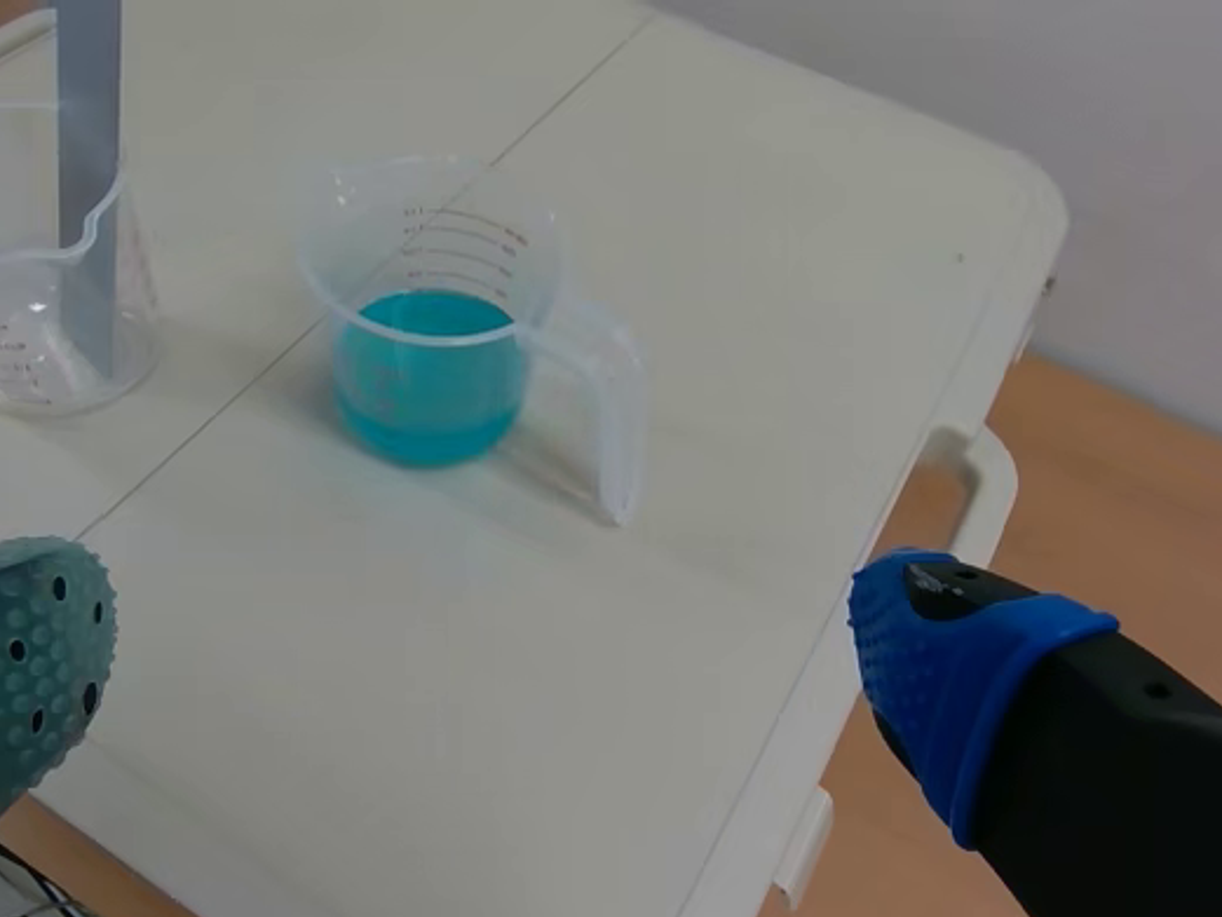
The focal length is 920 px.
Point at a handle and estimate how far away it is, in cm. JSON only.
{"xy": [587, 345], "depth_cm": 31.6}
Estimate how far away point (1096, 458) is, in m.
0.68
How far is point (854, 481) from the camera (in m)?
0.38
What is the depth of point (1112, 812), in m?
0.08
